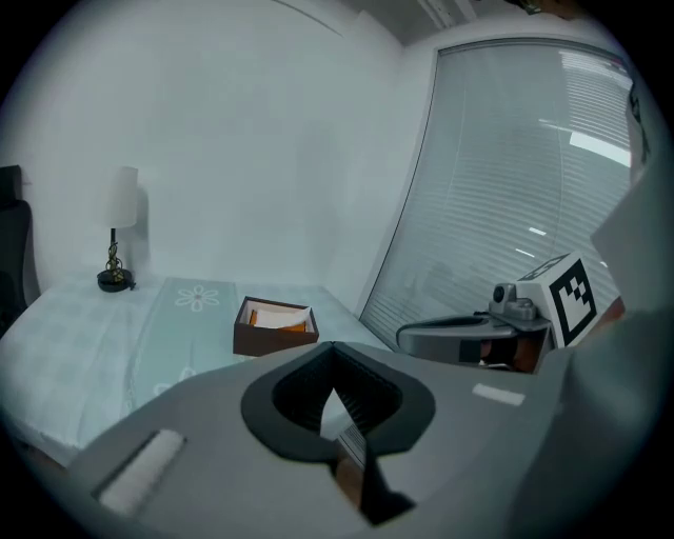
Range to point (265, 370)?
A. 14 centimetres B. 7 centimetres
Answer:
B
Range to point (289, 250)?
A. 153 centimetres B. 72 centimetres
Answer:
B
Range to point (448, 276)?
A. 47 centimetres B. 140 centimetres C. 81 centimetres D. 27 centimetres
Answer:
A
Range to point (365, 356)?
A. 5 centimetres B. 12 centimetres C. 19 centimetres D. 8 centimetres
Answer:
D
